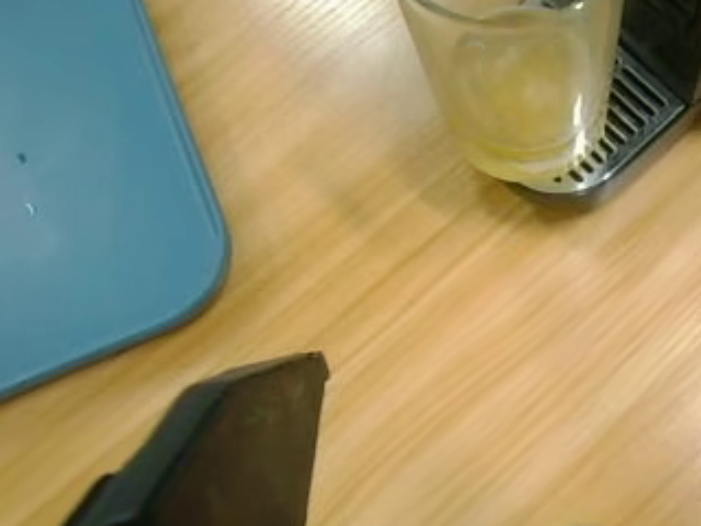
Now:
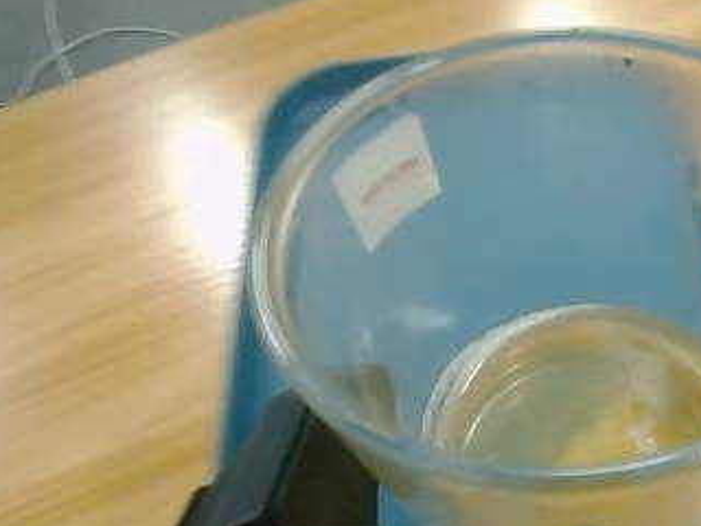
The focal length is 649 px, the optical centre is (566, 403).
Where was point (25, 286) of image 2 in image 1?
out of view
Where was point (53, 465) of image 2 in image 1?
out of view
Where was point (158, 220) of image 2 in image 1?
out of view
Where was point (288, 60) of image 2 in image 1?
out of view
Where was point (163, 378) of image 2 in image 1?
out of view
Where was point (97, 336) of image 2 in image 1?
out of view
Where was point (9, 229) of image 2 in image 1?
out of view
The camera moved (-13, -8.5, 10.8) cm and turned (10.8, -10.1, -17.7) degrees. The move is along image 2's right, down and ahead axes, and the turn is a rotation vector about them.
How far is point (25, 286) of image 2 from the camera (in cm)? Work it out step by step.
Match in image 1: out of view, so can't triangulate
Depth by eye ≈ 24.4 cm
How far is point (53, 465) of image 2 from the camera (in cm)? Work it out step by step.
Match in image 1: out of view, so can't triangulate
Depth by eye ≈ 21.5 cm
